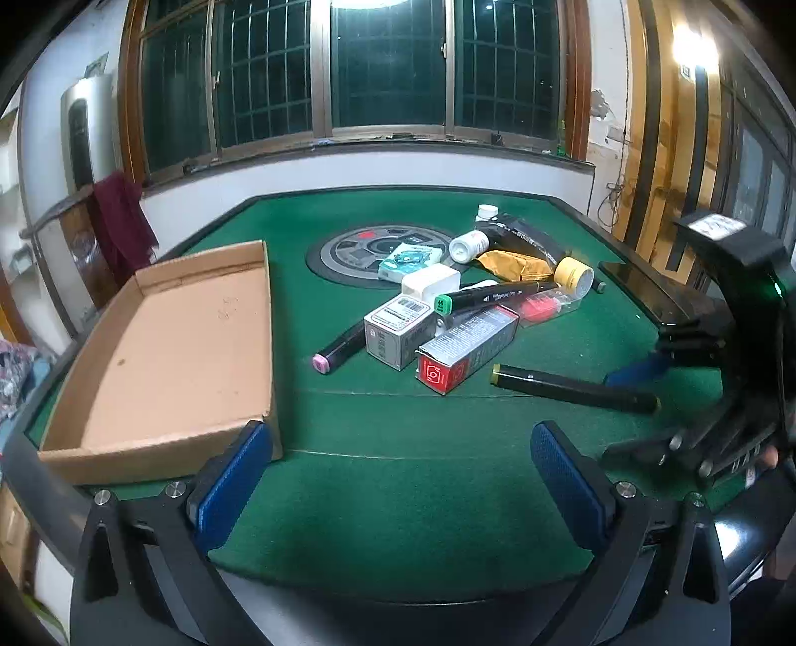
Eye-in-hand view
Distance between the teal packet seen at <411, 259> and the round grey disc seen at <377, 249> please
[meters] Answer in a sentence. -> A string stretched from the teal packet seen at <411, 259> to the round grey disc seen at <377, 249> would measure 0.080 meters.
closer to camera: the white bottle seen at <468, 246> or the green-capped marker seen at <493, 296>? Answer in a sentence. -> Looking at the white bottle seen at <468, 246> and the green-capped marker seen at <493, 296>, what sits nearer the lens is the green-capped marker.
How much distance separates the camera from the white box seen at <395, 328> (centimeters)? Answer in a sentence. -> The camera is separated from the white box seen at <395, 328> by 21.1 centimeters.
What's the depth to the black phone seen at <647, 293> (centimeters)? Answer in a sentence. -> The camera is separated from the black phone seen at <647, 293> by 31.9 centimeters.
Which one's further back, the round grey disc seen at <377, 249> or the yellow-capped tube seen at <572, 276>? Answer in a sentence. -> Between the round grey disc seen at <377, 249> and the yellow-capped tube seen at <572, 276>, the more distant from the lens is the round grey disc.
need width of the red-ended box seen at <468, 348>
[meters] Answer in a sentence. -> To grasp the red-ended box seen at <468, 348>, the gripper must open about 0.035 meters.
